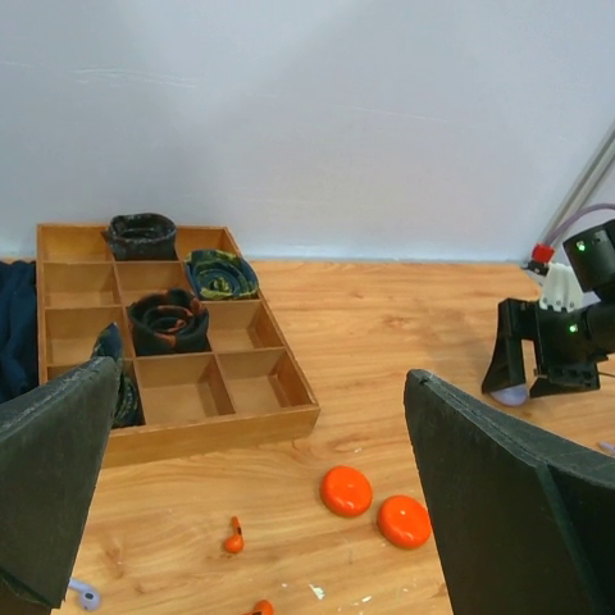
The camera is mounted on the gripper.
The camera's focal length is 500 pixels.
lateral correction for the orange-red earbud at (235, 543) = left by 0.8 inches
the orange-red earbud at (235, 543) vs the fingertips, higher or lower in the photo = lower
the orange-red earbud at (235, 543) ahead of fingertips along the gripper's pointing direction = 1.5 inches
